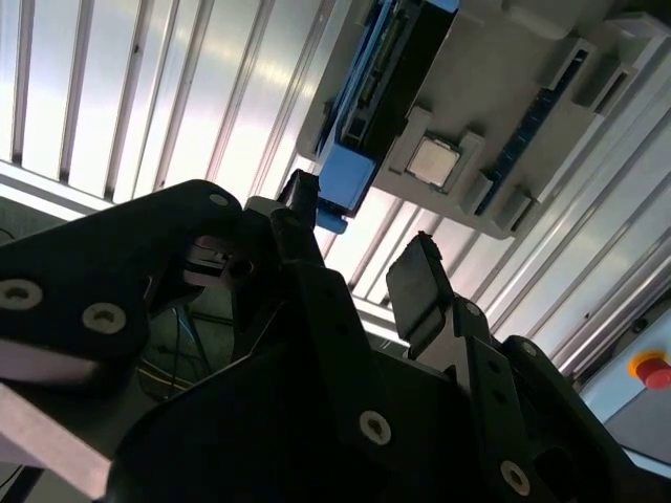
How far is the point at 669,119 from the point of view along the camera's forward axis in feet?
1.082

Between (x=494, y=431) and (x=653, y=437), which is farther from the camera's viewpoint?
(x=653, y=437)

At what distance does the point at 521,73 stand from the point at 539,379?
0.908 ft

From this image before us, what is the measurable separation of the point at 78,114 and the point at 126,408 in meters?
0.357

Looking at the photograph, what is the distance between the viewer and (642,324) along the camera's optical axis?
0.402 metres

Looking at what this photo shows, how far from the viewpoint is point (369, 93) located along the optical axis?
179 mm

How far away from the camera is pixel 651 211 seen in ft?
1.208

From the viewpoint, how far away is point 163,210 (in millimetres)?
92

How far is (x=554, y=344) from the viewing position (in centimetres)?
44.7

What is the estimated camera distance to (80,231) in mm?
76

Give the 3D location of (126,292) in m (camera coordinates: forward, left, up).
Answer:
(0.069, 0.035, -0.007)

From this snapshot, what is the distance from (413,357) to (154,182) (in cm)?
32.0

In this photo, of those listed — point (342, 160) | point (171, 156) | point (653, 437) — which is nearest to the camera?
point (342, 160)

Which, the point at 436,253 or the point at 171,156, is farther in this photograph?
the point at 171,156

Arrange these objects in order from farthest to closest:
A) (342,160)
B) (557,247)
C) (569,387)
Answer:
(557,247) → (342,160) → (569,387)

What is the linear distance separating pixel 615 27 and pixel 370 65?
232mm

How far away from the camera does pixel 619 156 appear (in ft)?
1.132

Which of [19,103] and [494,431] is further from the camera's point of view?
[19,103]

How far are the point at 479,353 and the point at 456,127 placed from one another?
0.270 m

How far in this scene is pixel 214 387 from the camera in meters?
0.066

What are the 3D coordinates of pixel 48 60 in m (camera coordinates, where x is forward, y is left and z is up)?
(0.319, 0.221, 0.147)

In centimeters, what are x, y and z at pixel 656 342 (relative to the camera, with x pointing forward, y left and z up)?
(39.0, -30.7, -8.8)

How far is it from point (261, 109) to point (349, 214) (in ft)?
0.572
